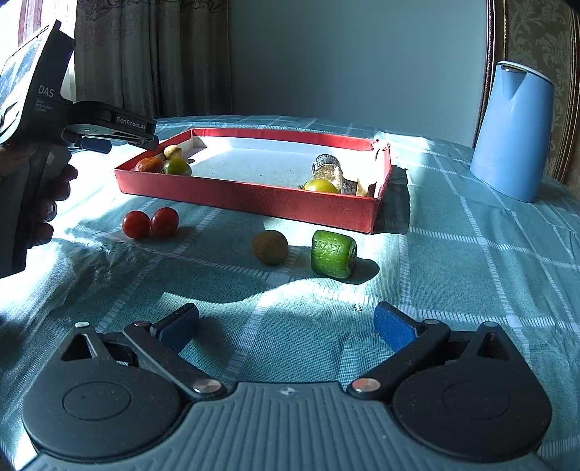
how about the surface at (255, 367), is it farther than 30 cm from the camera no
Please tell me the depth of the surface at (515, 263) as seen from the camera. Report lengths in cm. 19.3 cm from the camera.
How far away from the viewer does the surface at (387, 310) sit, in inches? Its depth is about 4.7 in.
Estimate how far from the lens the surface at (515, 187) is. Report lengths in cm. 32.7 cm from the camera.
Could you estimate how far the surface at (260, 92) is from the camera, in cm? About 123.7 cm from the camera.
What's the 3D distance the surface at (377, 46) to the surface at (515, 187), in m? 0.891 m or so.
